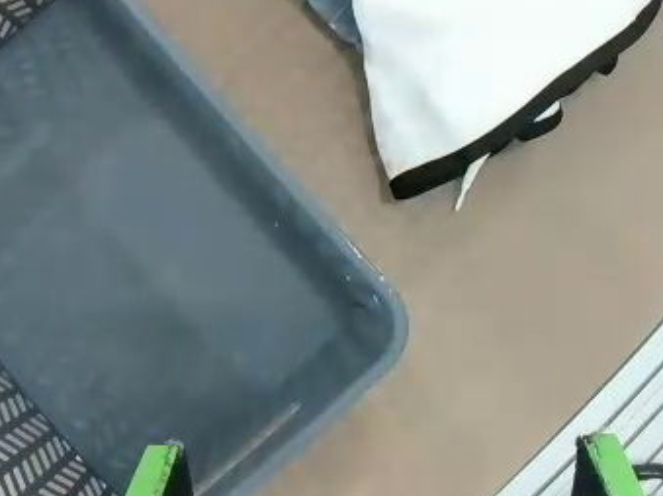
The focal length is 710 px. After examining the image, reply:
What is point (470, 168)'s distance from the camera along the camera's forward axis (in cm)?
42.4

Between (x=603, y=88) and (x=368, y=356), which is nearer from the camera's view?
(x=368, y=356)

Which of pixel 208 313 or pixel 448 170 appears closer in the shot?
pixel 448 170

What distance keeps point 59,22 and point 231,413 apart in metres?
0.270

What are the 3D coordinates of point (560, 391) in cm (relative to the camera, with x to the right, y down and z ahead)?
(14.7, 9.4, 43.4)

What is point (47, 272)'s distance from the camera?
419mm

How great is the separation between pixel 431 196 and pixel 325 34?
12.1 centimetres

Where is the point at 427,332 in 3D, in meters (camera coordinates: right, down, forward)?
(0.059, 0.053, 0.431)

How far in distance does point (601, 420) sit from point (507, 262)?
9.46 inches

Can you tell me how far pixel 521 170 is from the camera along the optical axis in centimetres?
43.2

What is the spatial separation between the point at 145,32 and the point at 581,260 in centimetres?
29.7

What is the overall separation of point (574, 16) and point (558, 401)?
0.787 ft

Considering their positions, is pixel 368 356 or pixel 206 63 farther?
pixel 206 63

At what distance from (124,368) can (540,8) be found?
12.70 inches

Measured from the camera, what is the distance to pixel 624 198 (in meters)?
0.435

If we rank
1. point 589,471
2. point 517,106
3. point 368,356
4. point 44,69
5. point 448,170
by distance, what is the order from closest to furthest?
1. point 589,471
2. point 368,356
3. point 517,106
4. point 448,170
5. point 44,69

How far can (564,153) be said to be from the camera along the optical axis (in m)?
0.433

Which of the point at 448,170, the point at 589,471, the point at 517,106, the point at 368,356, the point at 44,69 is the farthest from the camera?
the point at 44,69

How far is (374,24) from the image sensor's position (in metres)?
0.369

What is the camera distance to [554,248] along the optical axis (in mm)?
434

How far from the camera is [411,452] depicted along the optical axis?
16.95 inches

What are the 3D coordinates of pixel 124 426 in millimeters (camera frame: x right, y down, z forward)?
(-130, 112, 422)

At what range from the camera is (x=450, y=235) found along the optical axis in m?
0.431
